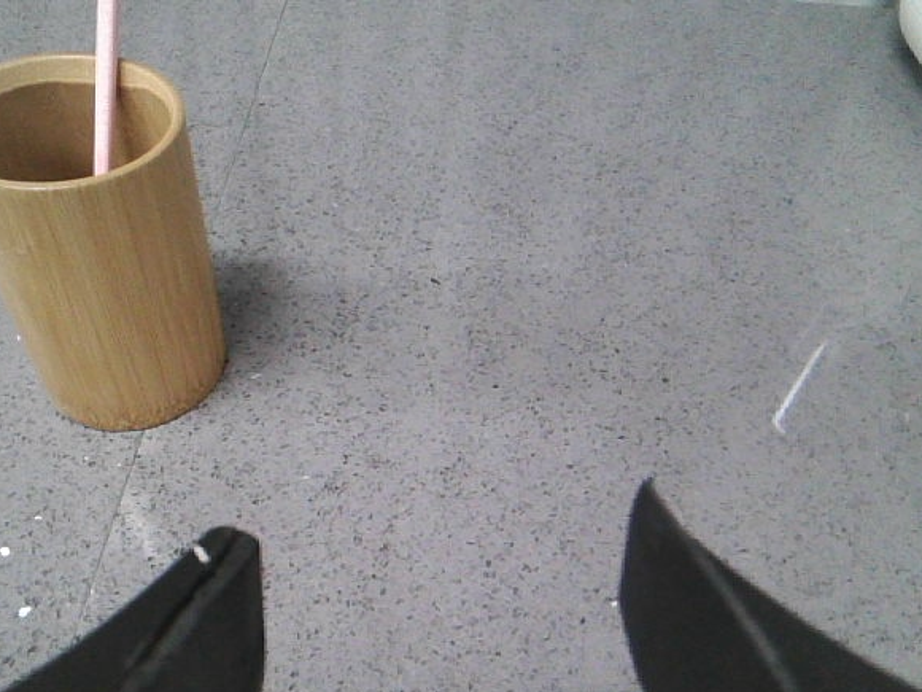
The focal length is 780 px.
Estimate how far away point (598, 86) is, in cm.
55.0
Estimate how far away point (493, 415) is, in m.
0.36
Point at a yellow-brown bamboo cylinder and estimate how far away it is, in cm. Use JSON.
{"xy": [83, 239], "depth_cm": 25.8}
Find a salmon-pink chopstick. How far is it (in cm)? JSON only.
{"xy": [107, 83], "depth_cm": 28.6}
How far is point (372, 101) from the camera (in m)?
0.52
